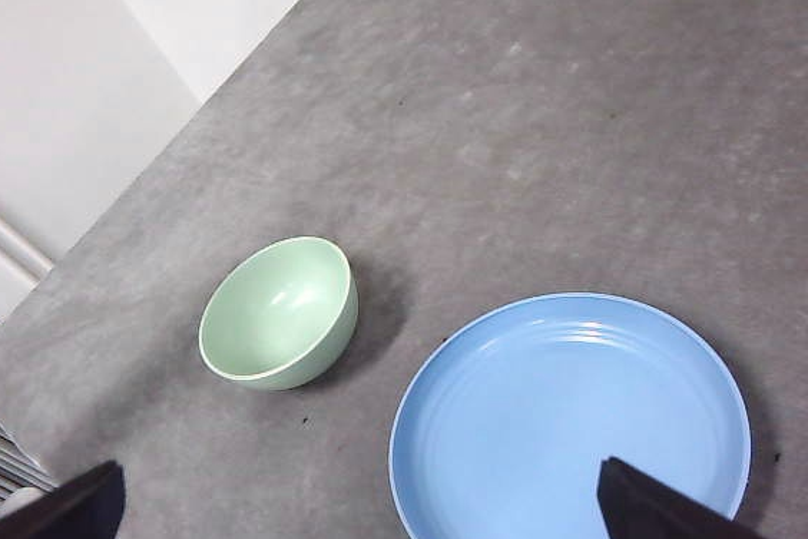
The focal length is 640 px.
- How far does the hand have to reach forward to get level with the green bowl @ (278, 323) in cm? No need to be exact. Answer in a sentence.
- Along the tool axis, the green bowl @ (278, 323) sits beyond the tool tip by 41 cm.
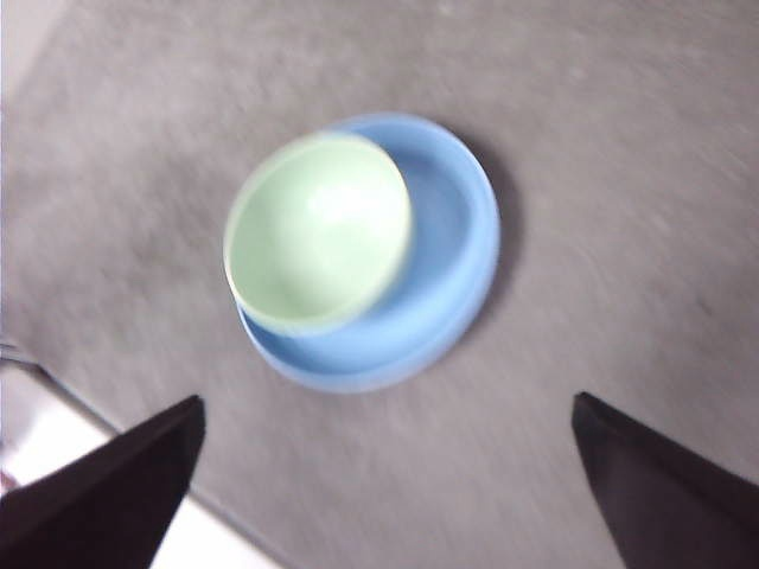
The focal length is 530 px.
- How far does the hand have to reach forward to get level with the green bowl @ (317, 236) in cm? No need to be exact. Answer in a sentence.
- Along the tool axis, the green bowl @ (317, 236) sits beyond the tool tip by 28 cm.
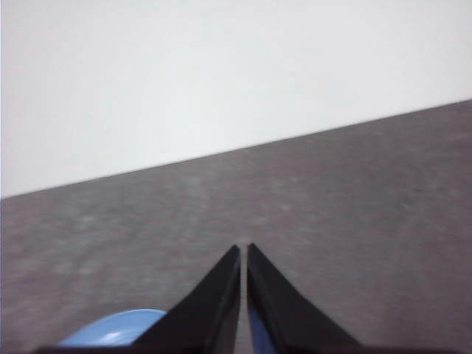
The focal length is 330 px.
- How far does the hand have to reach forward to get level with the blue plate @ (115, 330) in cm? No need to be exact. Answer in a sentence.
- Along the tool axis, the blue plate @ (115, 330) sits beyond the tool tip by 18 cm.
